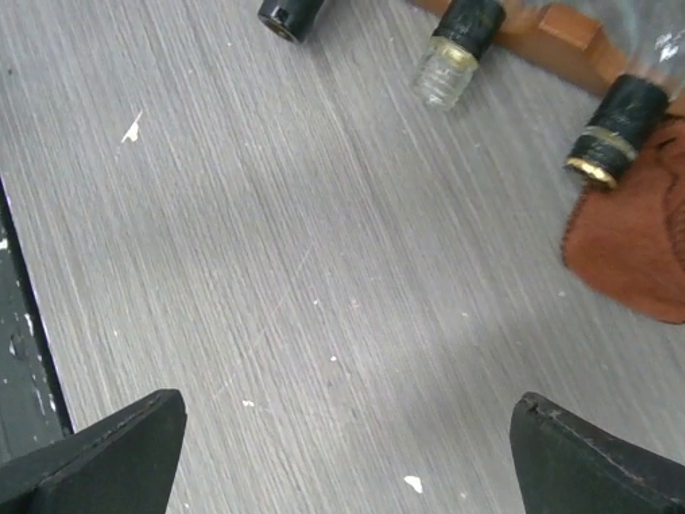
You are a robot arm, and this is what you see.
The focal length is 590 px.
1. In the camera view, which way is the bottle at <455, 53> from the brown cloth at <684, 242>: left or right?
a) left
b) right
a)
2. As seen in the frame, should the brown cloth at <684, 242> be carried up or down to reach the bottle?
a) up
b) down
a)
